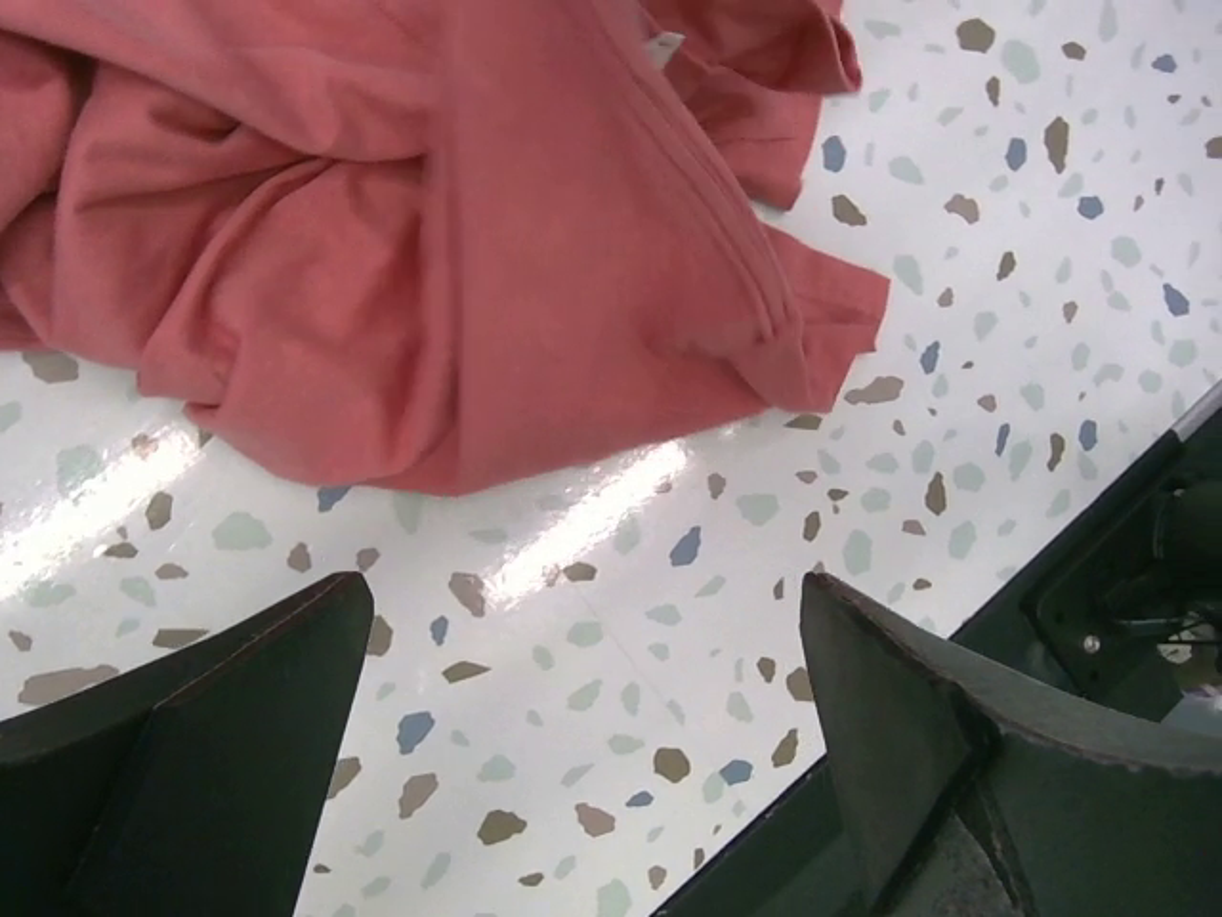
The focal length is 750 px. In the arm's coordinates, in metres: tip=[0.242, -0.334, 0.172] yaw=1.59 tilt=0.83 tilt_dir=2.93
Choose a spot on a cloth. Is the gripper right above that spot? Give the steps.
Cloth: at (434, 247)
Going straight down, the gripper lands at: (502, 510)
Error right in the picture: about -0.027 m
Error up in the picture: about 0.095 m
Picture right, in the arm's axes = (cos(yaw), sin(yaw)) = (cos(1.59), sin(1.59)) = (-0.019, 1.000)
Picture up, in the arm's axes = (-sin(yaw), cos(yaw)) = (-1.000, -0.019)
Move = error right * picture right + error up * picture up = -0.027 * (-0.019, 1.000) + 0.095 * (-1.000, -0.019) = (-0.094, -0.029) m
New position = tip + move = (0.242, -0.334) + (-0.094, -0.029) = (0.148, -0.363) m
Length of the move = sqrt((-0.094)^2 + (-0.029)^2) = 0.098 m
Lined up (within 0.02 m)? 0.098 >= 0.02, so no
